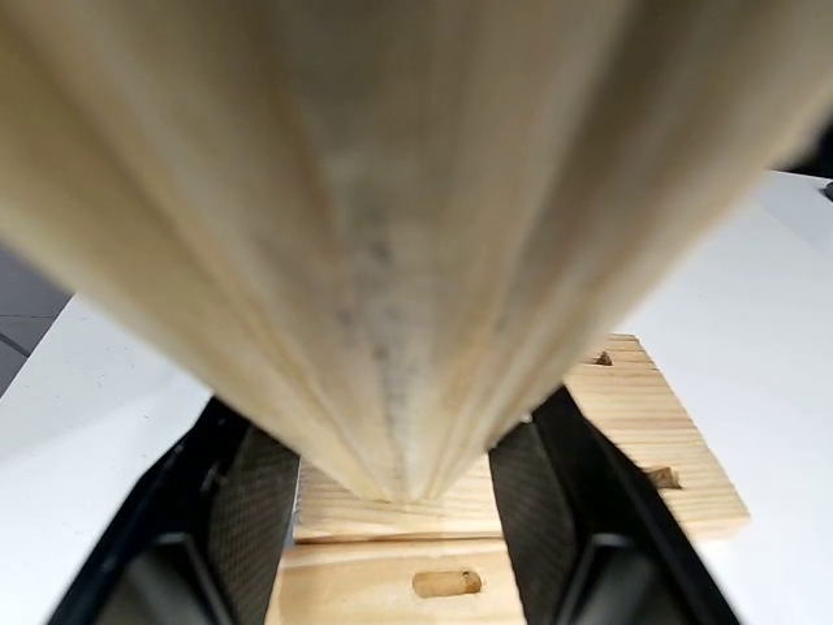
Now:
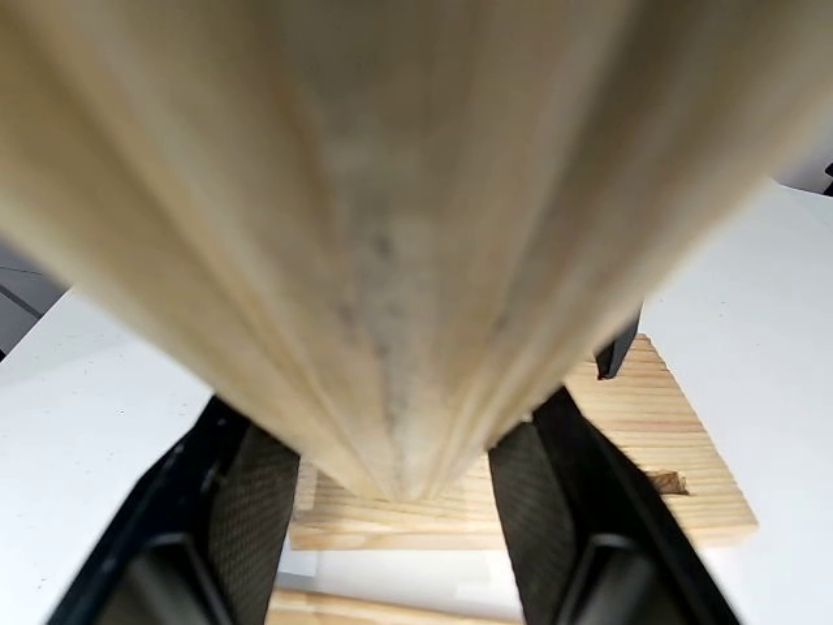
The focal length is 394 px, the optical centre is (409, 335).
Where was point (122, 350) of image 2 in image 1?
[135, 360]
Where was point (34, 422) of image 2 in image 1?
[61, 436]
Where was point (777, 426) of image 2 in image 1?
[720, 350]
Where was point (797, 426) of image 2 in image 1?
[736, 348]
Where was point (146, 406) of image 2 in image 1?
[172, 407]
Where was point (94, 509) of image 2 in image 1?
hidden
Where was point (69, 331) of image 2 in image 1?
[75, 349]
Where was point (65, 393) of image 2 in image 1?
[87, 406]
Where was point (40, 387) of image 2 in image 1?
[59, 404]
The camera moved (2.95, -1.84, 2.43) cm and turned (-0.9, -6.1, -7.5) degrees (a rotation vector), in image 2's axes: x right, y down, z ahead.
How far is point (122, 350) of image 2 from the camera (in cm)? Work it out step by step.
In image 1: (135, 360)
Lens distortion: small
Corrected for the turn = (135, 360) rotated by (0.9, 6.1, 7.5) degrees = (193, 321)
Disparity in x = 193 − 122 = 71 px
Pixels from centre = 193 − 409 = -216 px
Depth = (focal length × move right − pixels from centre × move ahead) ÷ disparity = (394 × 2.95 − (-216) × 2.43) ÷ 71 = (1162.3 − (-524.88)) ÷ 71 = 1687.18 ÷ 71 = 23.8 cm
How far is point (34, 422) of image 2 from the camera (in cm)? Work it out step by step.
In image 1: (61, 436)
Lens distortion: small
Corrected for the turn = (61, 436) rotated by (0.9, 6.1, 7.5) degrees = (122, 382)
Disparity in x = 122 − 34 = 88 px
Pixels from centre = 122 − 409 = -287 px
Depth = (focal length × move right − pixels from centre × move ahead) ÷ disparity = (394 × 2.95 − (-287) × 2.43) ÷ 88 = (1162.3 − (-697.41)) ÷ 88 = 1859.71 ÷ 88 = 21.1 cm
